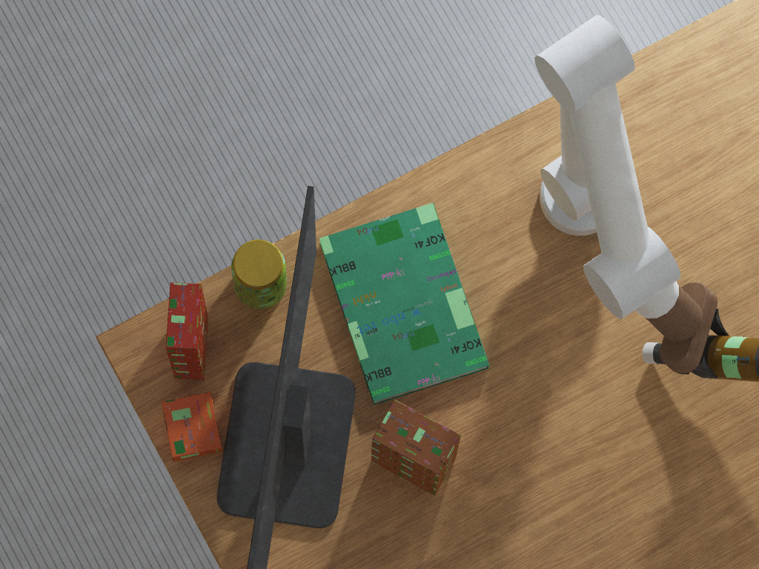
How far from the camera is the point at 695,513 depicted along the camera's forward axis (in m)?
3.705

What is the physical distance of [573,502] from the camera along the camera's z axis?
12.160ft

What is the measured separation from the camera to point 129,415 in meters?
4.467

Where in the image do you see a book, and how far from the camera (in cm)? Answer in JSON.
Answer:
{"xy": [403, 304], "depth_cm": 375.1}

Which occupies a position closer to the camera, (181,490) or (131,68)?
(181,490)

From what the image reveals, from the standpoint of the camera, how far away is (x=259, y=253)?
144.50 inches

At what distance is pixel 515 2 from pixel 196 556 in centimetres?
111.6

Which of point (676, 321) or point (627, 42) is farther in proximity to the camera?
point (627, 42)

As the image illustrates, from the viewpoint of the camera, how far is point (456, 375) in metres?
3.727

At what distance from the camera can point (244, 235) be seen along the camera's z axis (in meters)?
4.548

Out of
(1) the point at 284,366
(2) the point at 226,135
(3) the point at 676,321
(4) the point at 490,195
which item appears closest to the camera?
(1) the point at 284,366

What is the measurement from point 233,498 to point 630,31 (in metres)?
1.368

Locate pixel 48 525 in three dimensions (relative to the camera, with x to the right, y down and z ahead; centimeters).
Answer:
(-55.0, 40.1, 441.9)

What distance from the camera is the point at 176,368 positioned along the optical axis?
3679 millimetres

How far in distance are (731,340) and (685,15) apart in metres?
1.157

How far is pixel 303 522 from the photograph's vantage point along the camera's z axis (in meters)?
3.685

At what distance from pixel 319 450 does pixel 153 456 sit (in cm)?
79.8

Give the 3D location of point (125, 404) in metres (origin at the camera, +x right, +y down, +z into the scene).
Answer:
(-0.427, 0.201, 4.472)
